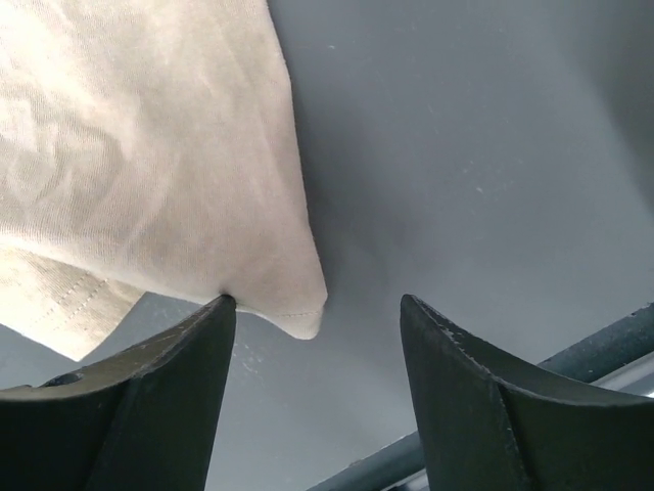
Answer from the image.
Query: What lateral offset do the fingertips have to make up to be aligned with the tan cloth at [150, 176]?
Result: Left: 0.061 m
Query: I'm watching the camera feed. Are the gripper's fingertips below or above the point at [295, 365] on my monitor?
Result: Above
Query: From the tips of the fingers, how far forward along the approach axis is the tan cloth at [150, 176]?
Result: 0.035 m
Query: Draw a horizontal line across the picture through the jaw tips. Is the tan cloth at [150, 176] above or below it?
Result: Above
